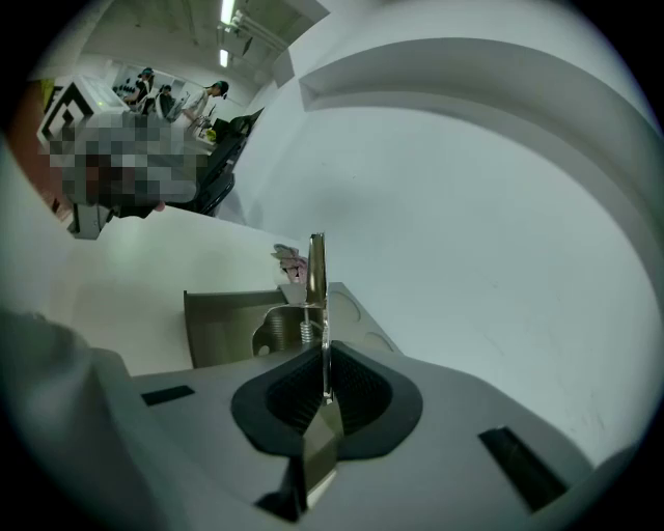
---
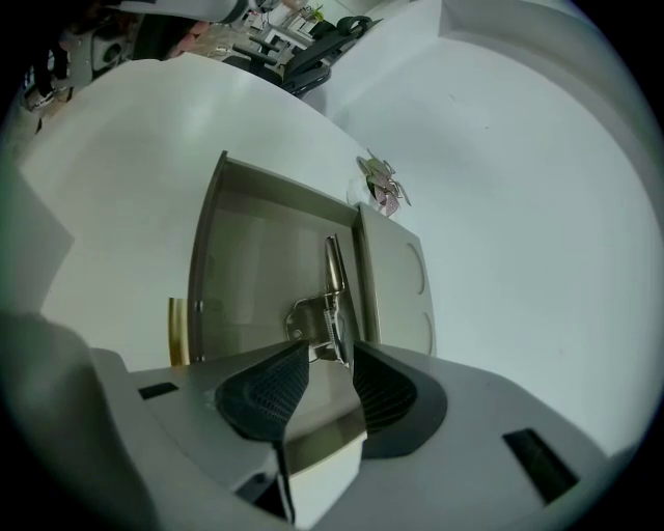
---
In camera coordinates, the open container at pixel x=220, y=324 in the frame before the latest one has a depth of 0.177 meters.
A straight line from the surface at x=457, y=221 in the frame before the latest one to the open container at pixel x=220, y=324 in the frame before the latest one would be 0.442 meters long.
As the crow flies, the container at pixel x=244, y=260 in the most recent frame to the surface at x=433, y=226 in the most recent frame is 0.337 meters.
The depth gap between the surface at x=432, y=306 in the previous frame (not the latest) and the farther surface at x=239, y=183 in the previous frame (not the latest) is 0.627 meters.
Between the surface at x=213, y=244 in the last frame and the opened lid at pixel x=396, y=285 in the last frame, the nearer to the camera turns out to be the surface at x=213, y=244 in the last frame.
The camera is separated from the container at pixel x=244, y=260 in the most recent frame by 0.117 meters.
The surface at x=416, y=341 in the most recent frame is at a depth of 0.186 meters.
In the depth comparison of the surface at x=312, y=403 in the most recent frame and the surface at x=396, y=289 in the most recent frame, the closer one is the surface at x=312, y=403 in the most recent frame.
